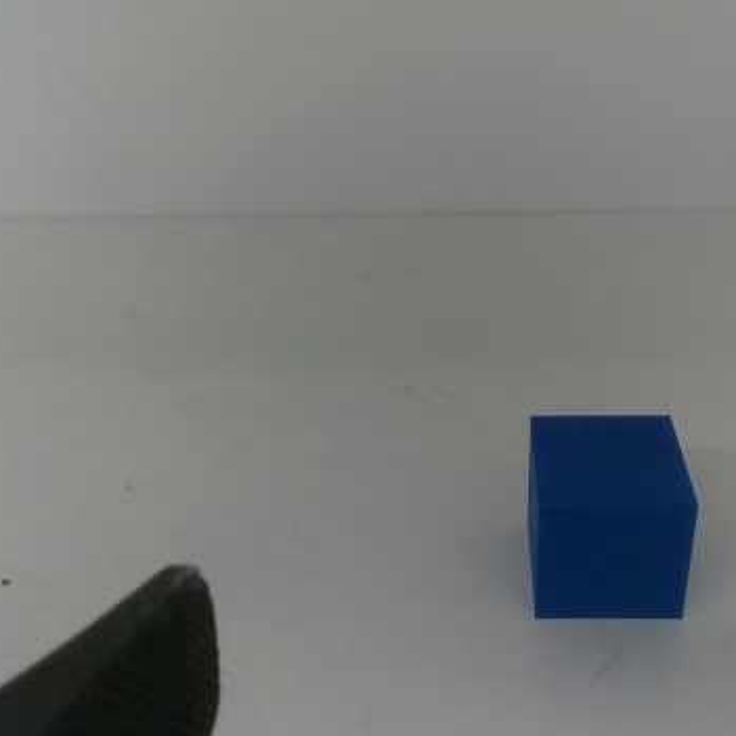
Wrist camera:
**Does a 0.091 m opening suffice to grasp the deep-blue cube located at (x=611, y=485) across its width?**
yes

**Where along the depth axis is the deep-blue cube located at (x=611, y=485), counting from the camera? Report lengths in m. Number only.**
0.30

